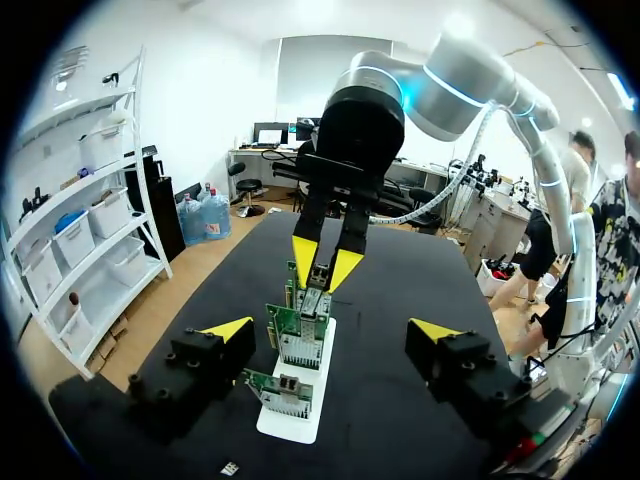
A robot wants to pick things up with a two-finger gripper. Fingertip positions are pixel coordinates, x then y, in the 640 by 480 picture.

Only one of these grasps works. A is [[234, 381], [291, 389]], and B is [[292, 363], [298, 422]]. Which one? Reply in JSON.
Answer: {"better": "B", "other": "finger_hits_object"}

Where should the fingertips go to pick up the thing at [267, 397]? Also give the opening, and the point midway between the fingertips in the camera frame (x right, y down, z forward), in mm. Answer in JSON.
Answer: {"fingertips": [[271, 416], [293, 362]], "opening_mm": 61, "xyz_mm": [-43, 131, 154]}

